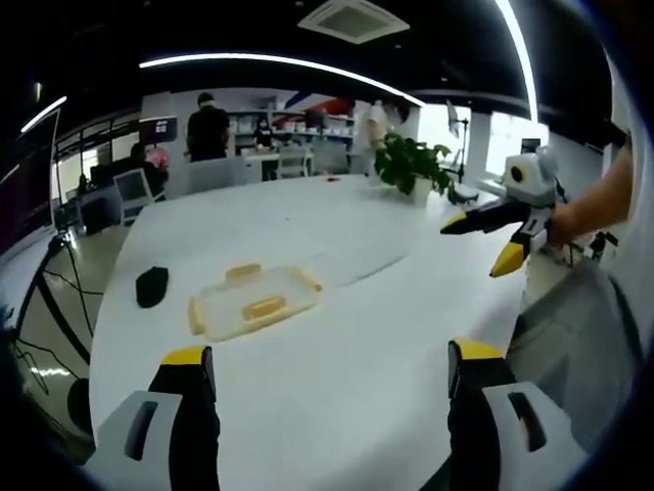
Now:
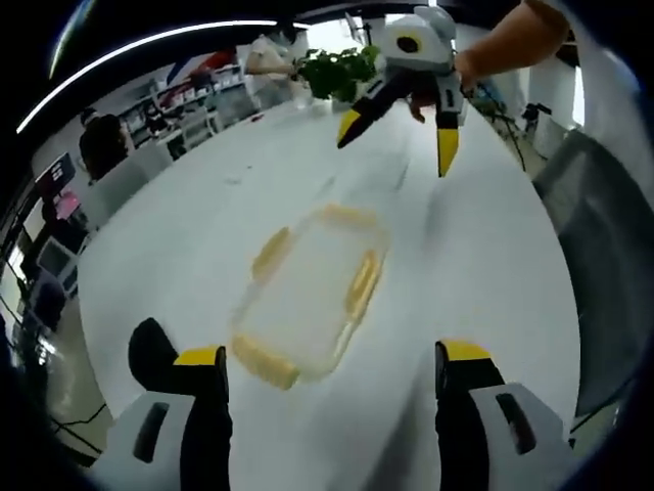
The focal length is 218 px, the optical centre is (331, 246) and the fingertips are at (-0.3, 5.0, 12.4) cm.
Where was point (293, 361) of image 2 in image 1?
[207, 325]
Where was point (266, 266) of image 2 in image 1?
[237, 278]
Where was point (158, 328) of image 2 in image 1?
[166, 275]
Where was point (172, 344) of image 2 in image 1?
[167, 284]
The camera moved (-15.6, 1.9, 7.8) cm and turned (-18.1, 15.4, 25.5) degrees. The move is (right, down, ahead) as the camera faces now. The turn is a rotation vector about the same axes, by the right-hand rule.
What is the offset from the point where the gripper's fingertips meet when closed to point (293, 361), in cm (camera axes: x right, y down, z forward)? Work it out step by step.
In image 1: (207, 325)
Lens distortion: too large to triangulate
Depth ~ 15.6 cm
Right of the camera ~ -3.1 cm
Down from the camera ~ 9.3 cm
Offset = (right, down, depth) - fingertips = (-3.1, 9.3, 15.6) - (-0.3, 5.0, 12.4) = (-2.8, 4.3, 3.2) cm
Between the fingers? no
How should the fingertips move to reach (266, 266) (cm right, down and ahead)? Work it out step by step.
In image 1: (237, 278)
Lens distortion: too large to triangulate
Depth ~ 20.9 cm
Right of the camera ~ -6.5 cm
Down from the camera ~ 2.0 cm
Offset = (right, down, depth) - fingertips = (-6.5, 2.0, 20.9) - (-0.3, 5.0, 12.4) = (-6.2, -3.0, 8.5) cm
Between the fingers? no
